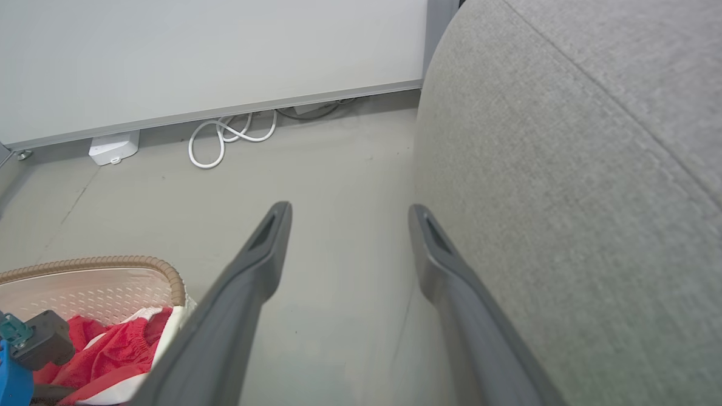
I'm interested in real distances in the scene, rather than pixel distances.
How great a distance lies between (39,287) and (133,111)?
0.401m

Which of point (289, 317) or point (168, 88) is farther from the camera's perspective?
point (168, 88)

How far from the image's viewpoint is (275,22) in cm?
48.3

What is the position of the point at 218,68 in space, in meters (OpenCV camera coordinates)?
(-0.264, -0.250, 0.532)

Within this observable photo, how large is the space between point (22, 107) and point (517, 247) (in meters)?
0.876

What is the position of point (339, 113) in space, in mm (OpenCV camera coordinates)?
(-50, -207, 681)

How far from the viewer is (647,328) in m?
0.086

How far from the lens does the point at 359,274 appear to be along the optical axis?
0.442 meters

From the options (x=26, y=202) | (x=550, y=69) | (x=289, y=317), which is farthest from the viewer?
(x=26, y=202)

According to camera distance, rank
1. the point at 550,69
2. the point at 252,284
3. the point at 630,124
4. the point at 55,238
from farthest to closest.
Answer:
the point at 55,238, the point at 550,69, the point at 630,124, the point at 252,284

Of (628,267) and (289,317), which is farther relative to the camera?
(289,317)

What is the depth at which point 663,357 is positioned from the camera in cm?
8.1

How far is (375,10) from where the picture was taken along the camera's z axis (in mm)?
487

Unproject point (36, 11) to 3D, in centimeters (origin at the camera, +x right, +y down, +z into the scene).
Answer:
(-51.6, -30.5, 41.5)

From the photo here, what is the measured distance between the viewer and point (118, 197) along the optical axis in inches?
22.71

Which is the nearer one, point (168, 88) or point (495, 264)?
point (495, 264)

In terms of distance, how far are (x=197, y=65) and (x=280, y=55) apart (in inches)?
6.04

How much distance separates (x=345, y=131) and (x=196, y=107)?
1.017ft

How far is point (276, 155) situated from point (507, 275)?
0.547 m

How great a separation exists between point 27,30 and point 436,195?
70.1 centimetres

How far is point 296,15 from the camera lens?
478 millimetres

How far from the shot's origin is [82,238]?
1.710 ft

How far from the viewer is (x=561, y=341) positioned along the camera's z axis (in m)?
0.113
